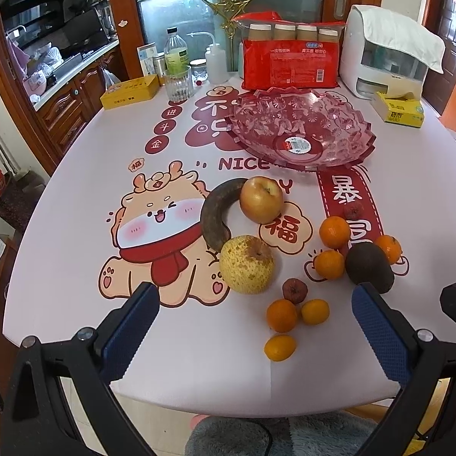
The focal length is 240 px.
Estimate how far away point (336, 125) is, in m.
0.444
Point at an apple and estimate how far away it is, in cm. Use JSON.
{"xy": [261, 200], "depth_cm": 30.8}
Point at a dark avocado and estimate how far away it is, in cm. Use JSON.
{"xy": [368, 263], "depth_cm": 25.9}
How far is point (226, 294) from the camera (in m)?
0.291
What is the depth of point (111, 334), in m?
0.066
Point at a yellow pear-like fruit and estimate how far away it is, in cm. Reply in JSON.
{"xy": [247, 263], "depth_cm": 25.2}
